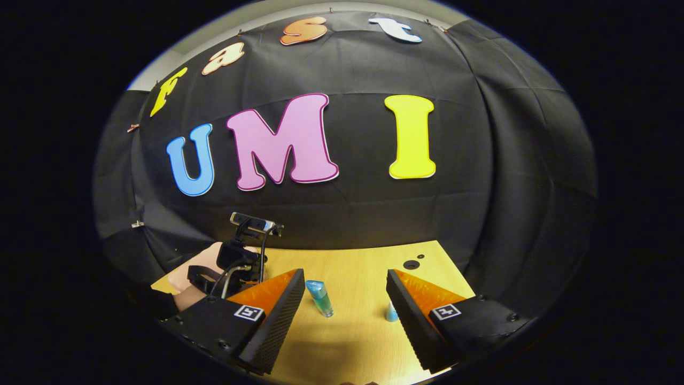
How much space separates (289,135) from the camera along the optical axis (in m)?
0.452

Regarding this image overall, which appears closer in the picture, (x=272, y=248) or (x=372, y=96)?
(x=372, y=96)

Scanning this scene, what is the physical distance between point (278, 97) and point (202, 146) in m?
0.354

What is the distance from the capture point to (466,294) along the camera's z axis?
0.951 ft

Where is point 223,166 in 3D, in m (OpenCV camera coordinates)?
(-0.423, -0.124, 0.488)

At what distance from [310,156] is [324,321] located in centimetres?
50.9

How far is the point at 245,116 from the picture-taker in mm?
428

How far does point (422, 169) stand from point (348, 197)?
259 mm

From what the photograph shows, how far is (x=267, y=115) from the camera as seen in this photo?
0.434 metres

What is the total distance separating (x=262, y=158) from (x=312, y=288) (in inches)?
17.07

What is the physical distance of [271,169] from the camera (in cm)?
49.0

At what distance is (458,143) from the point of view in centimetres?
46.9

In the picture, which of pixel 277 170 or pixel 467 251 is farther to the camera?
pixel 467 251

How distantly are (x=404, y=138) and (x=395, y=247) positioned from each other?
1.479 feet

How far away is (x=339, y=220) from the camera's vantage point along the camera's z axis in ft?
1.883

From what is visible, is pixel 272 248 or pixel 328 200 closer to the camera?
pixel 328 200

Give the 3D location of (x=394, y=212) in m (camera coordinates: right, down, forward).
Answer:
(0.172, 0.056, 0.556)

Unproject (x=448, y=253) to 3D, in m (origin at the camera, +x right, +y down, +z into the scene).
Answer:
(0.474, 0.288, 0.628)

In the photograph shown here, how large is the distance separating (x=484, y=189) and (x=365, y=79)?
641 millimetres

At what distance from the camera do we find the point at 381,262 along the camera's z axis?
1.768 feet

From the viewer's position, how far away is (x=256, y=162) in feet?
1.587
